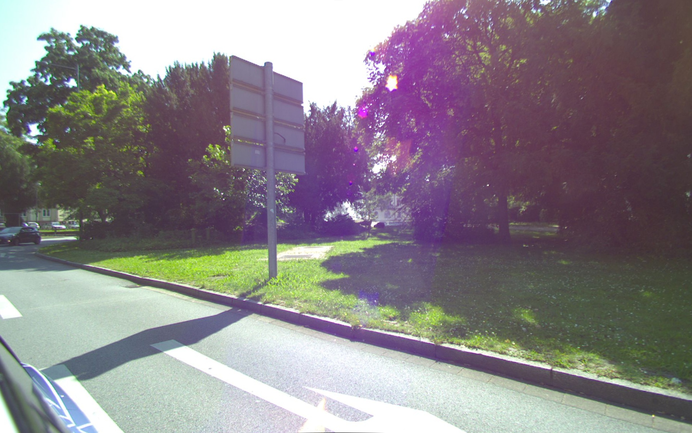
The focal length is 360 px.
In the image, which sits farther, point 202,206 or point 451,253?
point 202,206

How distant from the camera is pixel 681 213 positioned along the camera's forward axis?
9983mm

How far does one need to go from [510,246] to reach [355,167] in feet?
46.7

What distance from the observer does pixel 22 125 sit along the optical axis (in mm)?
29059

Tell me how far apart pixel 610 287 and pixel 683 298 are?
0.94 metres

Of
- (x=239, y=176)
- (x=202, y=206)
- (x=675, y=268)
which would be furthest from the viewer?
(x=239, y=176)

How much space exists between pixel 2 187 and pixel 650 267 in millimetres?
68598

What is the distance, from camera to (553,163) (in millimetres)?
8638

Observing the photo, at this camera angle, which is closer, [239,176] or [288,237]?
[239,176]

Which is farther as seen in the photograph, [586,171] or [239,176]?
[239,176]

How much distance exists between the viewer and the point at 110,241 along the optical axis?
59.9 ft

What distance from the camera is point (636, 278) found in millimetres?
6670

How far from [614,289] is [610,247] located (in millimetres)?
5130

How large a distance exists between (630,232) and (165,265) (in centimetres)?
1377

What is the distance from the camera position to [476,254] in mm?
11229

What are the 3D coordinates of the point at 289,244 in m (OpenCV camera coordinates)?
(-2.64, 1.49, 18.71)

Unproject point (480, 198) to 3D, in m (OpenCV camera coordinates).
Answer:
(7.28, -0.86, 18.66)

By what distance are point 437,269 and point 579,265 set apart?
10.7 feet

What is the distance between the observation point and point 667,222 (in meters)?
9.77

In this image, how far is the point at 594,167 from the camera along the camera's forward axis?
904 cm

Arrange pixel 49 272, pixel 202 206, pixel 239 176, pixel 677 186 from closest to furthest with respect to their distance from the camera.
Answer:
pixel 677 186, pixel 49 272, pixel 202 206, pixel 239 176

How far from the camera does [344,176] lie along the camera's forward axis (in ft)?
81.2

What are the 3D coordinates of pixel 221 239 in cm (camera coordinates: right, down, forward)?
(-688, 133, 2075)
